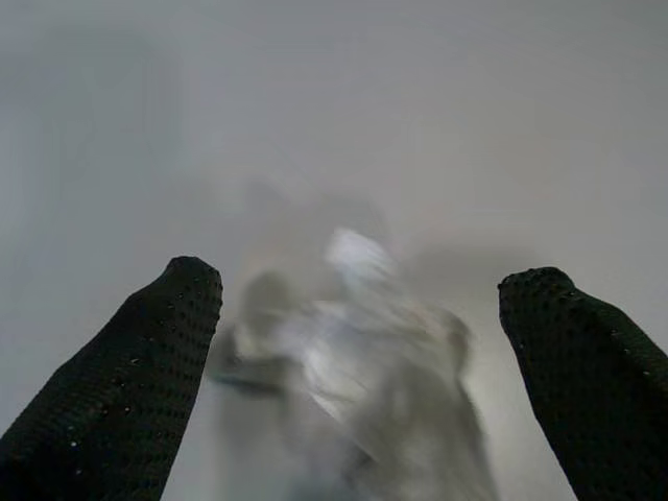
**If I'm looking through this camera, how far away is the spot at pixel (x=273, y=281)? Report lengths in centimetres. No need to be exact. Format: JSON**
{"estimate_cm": 13}

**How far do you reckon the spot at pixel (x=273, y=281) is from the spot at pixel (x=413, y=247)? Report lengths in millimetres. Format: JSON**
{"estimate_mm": 44}

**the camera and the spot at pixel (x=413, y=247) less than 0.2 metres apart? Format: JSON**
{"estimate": true}

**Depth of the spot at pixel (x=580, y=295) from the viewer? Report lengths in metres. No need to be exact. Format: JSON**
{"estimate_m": 0.08}

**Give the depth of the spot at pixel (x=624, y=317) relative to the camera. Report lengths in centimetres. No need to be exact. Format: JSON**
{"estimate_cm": 7}

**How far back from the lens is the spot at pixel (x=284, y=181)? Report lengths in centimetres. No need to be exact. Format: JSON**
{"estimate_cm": 15}

